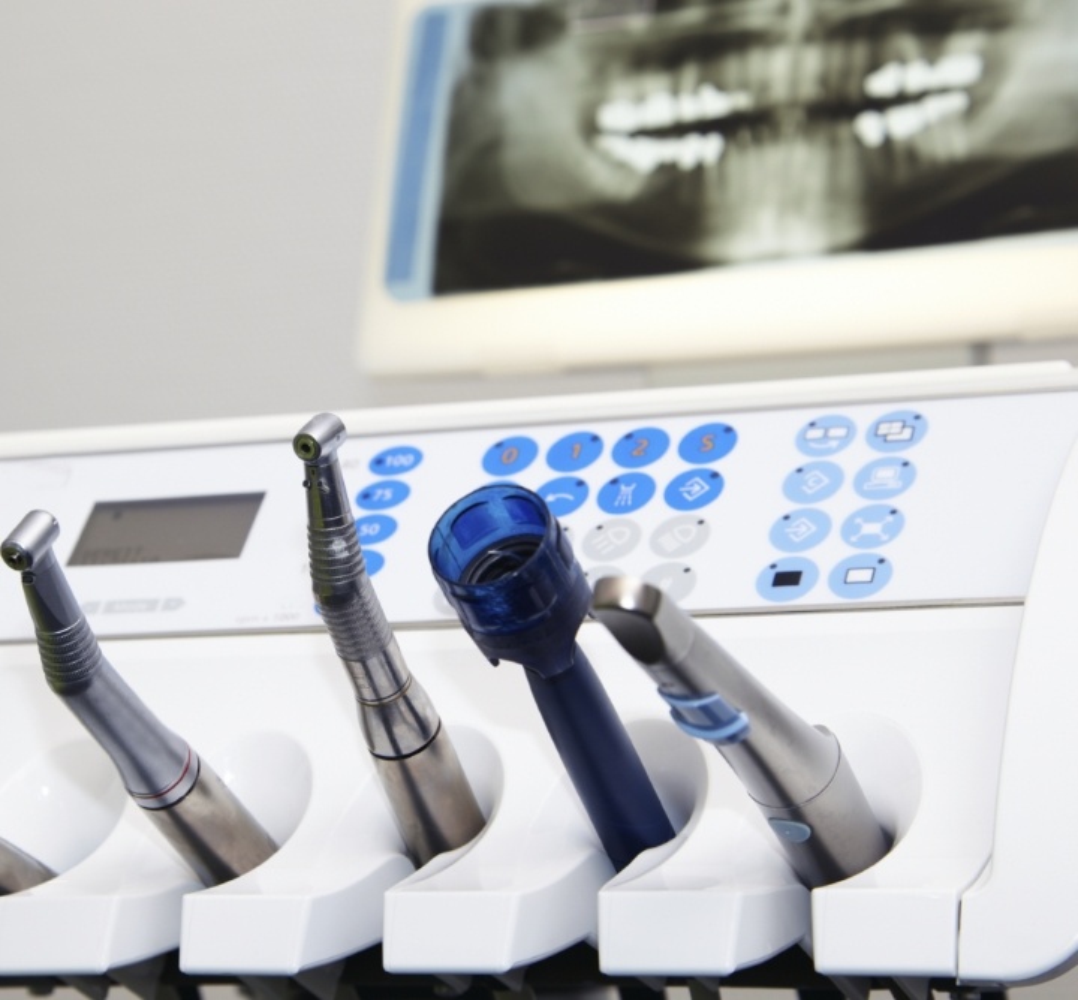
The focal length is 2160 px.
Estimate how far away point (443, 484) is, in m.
0.78
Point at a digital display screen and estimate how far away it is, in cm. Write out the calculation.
Position in the image: (166, 530)
Endpoints: (75, 545), (253, 518)
Size in pixels = √((253 - 75)² + (545 - 518)²) = 180 px
Physical size ≈ 6.6 cm
Depth = focal length × physical size / size in pixels = 2160 × 6.6 / 180 = 79.2 cm
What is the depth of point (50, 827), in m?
0.73
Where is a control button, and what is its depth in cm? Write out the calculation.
Position in the image: (813, 482)
Endpoints: (783, 491), (842, 472)
Size in pixels = √((842 - 783)² + (491 - 472)²) = 62 px
Physical size ≈ 2.1 cm
Depth = focal length × physical size / size in pixels = 2160 × 2.1 / 62 = 73.2 cm
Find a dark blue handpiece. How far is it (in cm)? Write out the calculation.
Position in the image: (539, 635)
Endpoints: (470, 494), (644, 848)
Size in pixels = √((644 - 470)² + (848 - 494)²) = 394 px
Physical size ≈ 10.5 cm
Depth = focal length × physical size / size in pixels = 2160 × 10.5 / 394 = 57.6 cm
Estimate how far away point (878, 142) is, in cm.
99.6
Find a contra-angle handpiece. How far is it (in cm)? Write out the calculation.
Position in the image: (382, 665)
Endpoints: (301, 431), (445, 849)
Size in pixels = √((445 - 301)² + (849 - 431)²) = 442 px
Physical size ≈ 12.8 cm
Depth = focal length × physical size / size in pixels = 2160 × 12.8 / 442 = 62.6 cm
